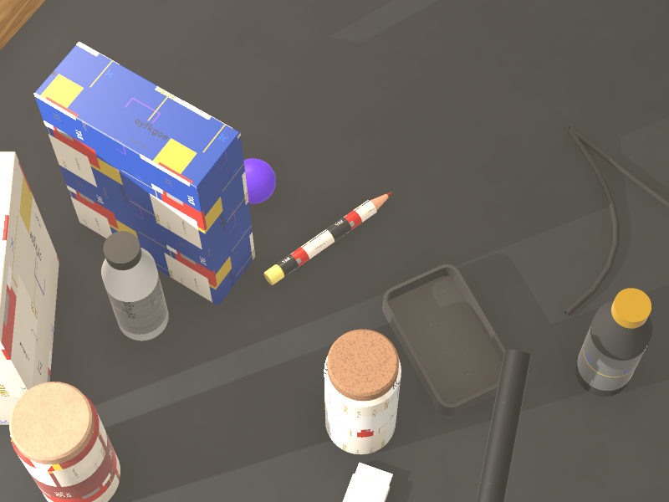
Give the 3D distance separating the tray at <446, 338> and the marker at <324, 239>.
approx. 0.5 feet
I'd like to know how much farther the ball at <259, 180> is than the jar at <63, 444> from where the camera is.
approx. 0.7 feet
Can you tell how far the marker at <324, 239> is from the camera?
approx. 4.3 feet
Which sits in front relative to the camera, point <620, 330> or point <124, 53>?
point <620, 330>
